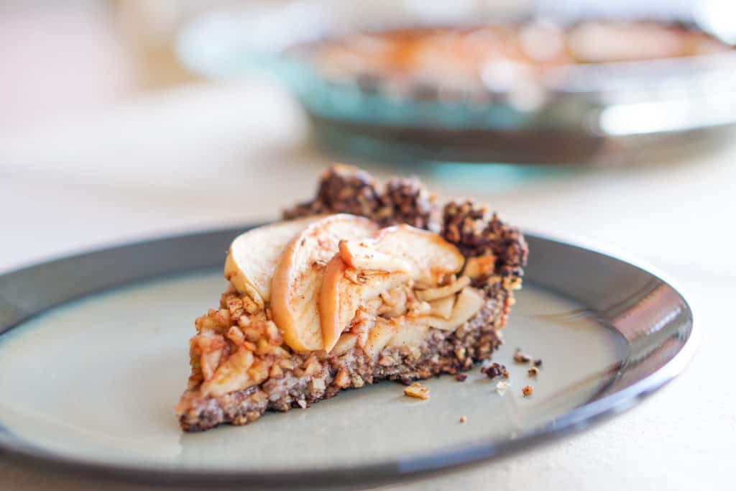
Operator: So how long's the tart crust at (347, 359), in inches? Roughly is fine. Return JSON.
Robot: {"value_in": 4}
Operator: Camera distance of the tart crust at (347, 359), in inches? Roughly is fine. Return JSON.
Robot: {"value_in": 15}
